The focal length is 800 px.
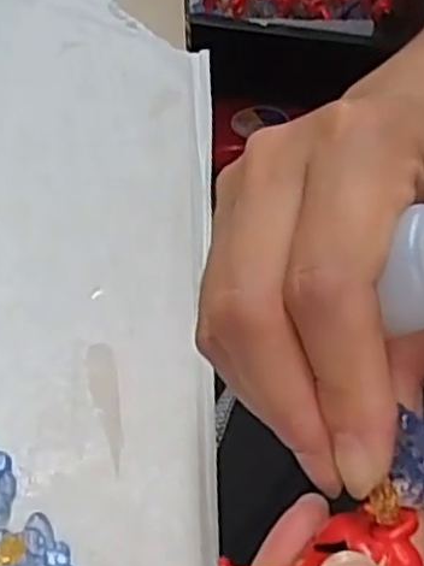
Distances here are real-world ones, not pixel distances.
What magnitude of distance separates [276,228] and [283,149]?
0.069ft

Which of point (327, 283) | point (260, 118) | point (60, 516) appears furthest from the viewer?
point (260, 118)

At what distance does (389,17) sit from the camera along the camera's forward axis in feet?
2.667

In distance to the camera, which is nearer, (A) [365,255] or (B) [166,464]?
(A) [365,255]

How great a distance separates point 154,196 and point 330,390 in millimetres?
171

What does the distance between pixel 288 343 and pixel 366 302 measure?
0.060 ft

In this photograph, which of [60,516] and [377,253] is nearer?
[377,253]

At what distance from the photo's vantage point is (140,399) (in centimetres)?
25.6

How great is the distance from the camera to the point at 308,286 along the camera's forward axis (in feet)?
0.520

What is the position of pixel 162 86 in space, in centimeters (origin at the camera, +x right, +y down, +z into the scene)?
(-2.3, -9.2, 36.9)

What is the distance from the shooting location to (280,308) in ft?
0.540

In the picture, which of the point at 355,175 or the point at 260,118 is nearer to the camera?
the point at 355,175

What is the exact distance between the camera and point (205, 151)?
341mm

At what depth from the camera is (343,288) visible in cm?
15.7

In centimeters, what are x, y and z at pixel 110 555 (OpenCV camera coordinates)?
(-2.8, 7.4, 22.1)

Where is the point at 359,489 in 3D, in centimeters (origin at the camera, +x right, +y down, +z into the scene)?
(2.9, 4.1, 16.4)

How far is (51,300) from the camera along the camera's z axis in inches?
10.95

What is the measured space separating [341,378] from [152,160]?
0.195 m

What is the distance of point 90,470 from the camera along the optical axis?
0.237 m

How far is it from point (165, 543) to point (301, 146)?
11.7 centimetres

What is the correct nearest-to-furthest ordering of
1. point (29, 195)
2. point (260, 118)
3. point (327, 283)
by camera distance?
1. point (327, 283)
2. point (29, 195)
3. point (260, 118)

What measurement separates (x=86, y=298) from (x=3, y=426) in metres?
0.057

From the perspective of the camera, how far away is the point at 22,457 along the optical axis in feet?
0.780
